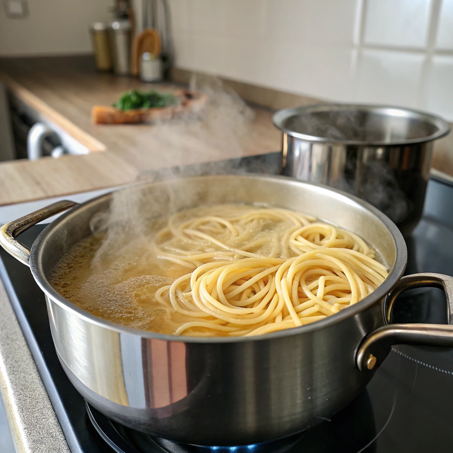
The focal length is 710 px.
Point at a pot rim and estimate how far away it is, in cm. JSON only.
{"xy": [187, 339], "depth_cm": 52.4}
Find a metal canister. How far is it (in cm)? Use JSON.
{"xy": [120, 46], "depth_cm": 213.4}
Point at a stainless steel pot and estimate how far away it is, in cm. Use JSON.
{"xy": [363, 152], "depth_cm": 81.1}
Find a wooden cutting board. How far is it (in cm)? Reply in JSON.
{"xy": [151, 113], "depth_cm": 142.3}
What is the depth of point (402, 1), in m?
1.089
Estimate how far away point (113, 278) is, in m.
0.711
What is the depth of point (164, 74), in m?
2.070
